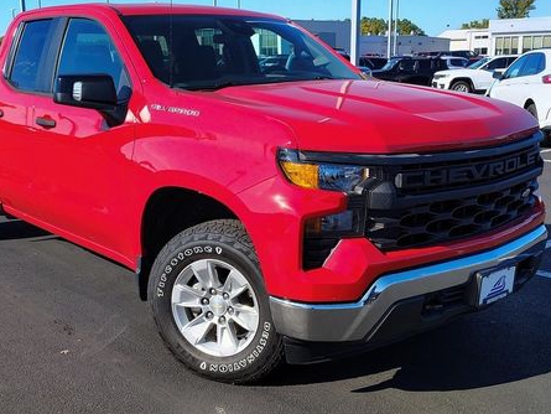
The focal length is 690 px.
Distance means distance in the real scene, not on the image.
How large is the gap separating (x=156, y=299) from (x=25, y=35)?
249 centimetres

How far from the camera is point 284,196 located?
2951 millimetres

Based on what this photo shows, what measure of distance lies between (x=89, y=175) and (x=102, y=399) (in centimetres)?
135

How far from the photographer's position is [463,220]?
325 centimetres

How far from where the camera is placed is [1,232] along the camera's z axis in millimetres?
6354

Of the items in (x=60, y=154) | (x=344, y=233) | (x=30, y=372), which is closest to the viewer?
(x=344, y=233)

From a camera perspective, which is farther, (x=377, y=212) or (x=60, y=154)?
(x=60, y=154)

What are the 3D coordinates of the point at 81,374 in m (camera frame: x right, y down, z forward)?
(-1.02, 0.88, 3.56)

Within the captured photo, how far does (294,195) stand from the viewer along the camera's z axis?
293 centimetres

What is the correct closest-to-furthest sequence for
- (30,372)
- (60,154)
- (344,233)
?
1. (344,233)
2. (30,372)
3. (60,154)

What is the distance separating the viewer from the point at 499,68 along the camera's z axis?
23.3 m

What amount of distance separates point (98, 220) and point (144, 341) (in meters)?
0.76

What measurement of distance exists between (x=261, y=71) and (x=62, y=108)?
1267 millimetres

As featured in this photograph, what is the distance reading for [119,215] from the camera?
12.7 feet

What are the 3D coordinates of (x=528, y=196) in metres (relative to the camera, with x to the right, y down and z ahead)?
(1.36, -0.06, 3.83)

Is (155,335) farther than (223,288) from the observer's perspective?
Yes

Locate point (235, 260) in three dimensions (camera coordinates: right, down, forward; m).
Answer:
(-0.19, 0.25, 3.25)

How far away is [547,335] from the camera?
165 inches

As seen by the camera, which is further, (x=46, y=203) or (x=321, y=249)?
(x=46, y=203)

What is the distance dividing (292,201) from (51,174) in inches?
82.0

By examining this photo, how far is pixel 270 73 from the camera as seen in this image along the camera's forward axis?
436 cm

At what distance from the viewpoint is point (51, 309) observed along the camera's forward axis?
4463 millimetres

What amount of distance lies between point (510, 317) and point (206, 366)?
81.7 inches
